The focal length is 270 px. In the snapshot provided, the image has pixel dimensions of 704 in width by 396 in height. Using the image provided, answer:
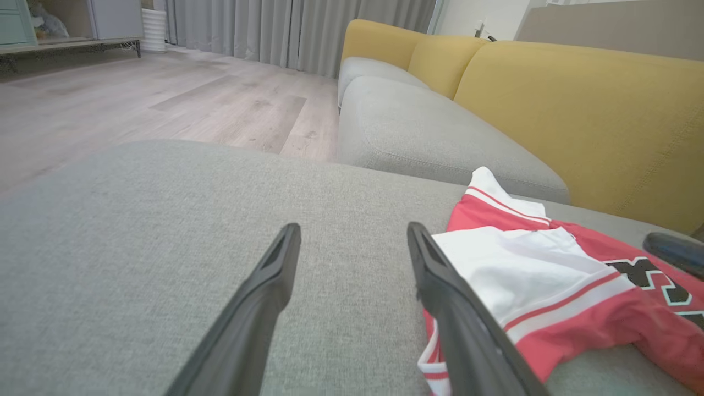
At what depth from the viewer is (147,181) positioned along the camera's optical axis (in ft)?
0.865

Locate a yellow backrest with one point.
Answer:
(577, 109)

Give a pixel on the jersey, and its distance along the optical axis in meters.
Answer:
(528, 269), 0.177 meters

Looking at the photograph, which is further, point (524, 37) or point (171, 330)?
point (524, 37)

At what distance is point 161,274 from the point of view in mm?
171

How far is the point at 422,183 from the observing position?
0.379 m

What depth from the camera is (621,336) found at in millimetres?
172

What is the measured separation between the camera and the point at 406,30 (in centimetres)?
246.1

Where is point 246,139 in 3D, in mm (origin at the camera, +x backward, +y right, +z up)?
(-1261, -504, 332)

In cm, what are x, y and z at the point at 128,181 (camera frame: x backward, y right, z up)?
(-25.8, -22.1, 2.8)

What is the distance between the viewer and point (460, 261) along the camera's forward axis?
190mm

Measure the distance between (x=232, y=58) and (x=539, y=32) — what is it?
9.733 ft

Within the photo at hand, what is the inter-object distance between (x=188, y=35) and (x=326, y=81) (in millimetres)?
1665

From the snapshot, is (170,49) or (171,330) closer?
(171,330)

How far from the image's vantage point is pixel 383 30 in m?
2.445

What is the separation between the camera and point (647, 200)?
582 mm

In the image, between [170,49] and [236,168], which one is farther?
[170,49]

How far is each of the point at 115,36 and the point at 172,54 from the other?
763mm
